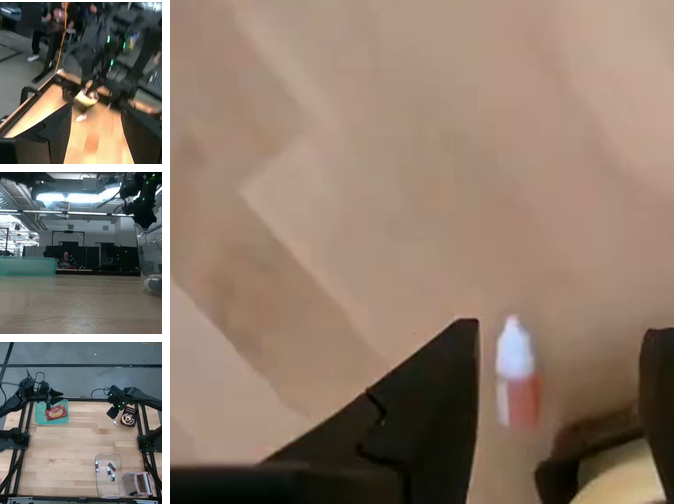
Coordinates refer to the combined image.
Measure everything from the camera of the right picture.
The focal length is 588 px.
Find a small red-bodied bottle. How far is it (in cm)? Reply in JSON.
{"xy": [513, 373], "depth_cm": 27.0}
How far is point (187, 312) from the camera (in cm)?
25.9
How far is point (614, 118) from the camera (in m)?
0.264
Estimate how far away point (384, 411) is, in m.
0.069
